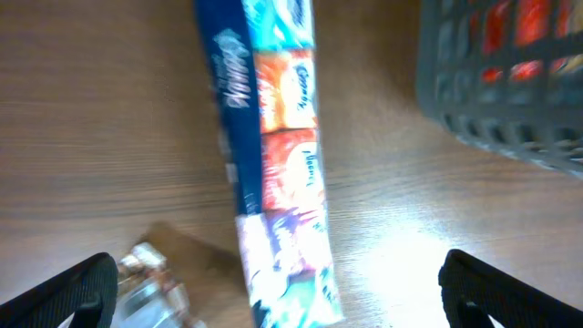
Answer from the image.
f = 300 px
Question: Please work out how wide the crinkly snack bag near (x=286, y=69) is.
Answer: It measures about 4.0 centimetres.

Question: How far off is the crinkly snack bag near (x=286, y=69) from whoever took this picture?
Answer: Looks like 19.8 centimetres.

